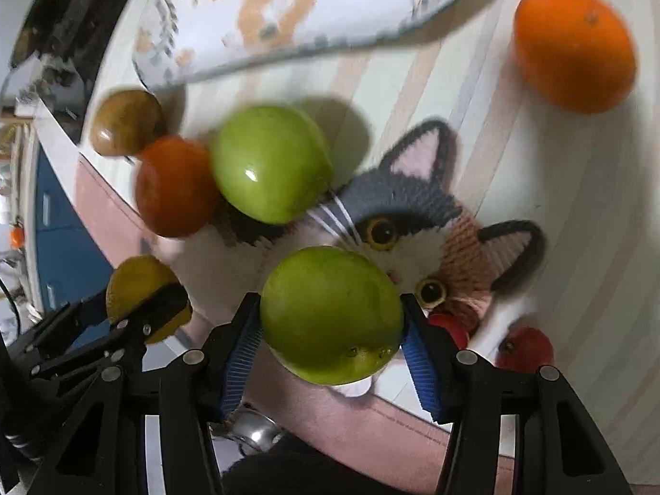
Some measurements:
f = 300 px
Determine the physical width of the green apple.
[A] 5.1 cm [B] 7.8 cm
[A] 5.1 cm
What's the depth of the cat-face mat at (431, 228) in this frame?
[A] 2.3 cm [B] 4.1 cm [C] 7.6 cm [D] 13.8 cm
[D] 13.8 cm
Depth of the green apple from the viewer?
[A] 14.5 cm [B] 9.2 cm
[B] 9.2 cm
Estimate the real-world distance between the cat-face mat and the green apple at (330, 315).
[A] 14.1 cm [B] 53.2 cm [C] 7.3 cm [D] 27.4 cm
[C] 7.3 cm
